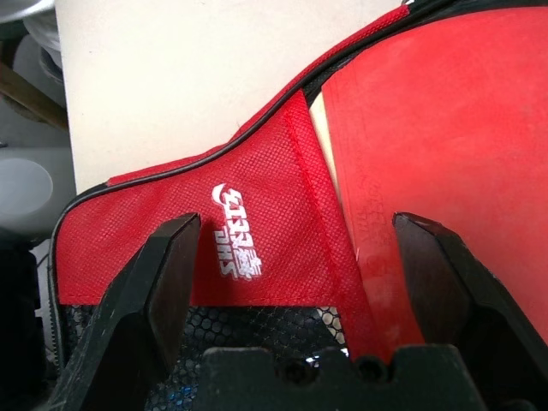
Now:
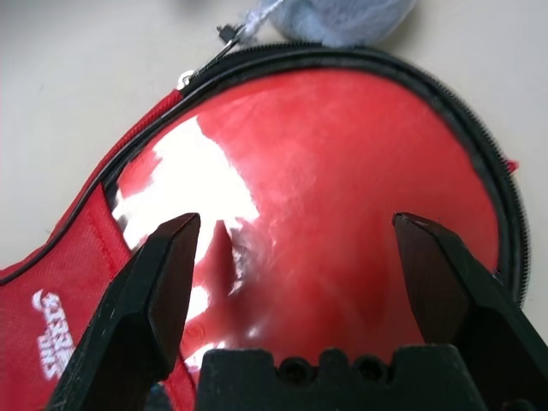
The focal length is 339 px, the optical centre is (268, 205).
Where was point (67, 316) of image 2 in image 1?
[248, 216]
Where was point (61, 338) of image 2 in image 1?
[240, 237]
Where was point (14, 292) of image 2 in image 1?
[193, 181]
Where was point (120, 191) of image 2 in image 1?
[322, 98]
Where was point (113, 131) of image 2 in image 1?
[309, 41]
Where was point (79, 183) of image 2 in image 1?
[263, 89]
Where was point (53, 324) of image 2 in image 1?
[232, 221]
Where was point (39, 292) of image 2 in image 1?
[221, 186]
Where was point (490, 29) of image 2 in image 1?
out of view
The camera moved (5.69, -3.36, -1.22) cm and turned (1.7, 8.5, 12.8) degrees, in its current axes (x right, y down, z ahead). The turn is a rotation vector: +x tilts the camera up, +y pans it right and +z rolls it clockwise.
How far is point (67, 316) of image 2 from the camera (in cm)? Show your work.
Match in image 1: (248, 216)
Lens distortion: small
Corrected for the turn = (248, 216) rotated by (-1.7, -8.5, -12.8) degrees = (201, 236)
Disparity in x = 201 - 67 = 134 px
Pixels from centre = 201 - 268 = -67 px
Depth = (focal length × move right - pixels from centre × move ahead) / disparity = (339 × 5.69 - (-67) × (-1.22)) / 134 = (1928.91 - 81.74) / 134 = 1847.17 / 134 = 13.8 cm
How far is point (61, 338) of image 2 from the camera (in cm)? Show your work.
Match in image 1: (240, 237)
Lens distortion: small
Corrected for the turn = (240, 237) rotated by (-1.7, -8.5, -12.8) degrees = (198, 259)
Disparity in x = 198 - 61 = 137 px
Pixels from centre = 198 - 268 = -70 px
Depth = (focal length × move right - pixels from centre × move ahead) / disparity = (339 × 5.69 - (-70) × (-1.22)) / 137 = (1928.91 - 85.4) / 137 = 1843.51 / 137 = 13.5 cm
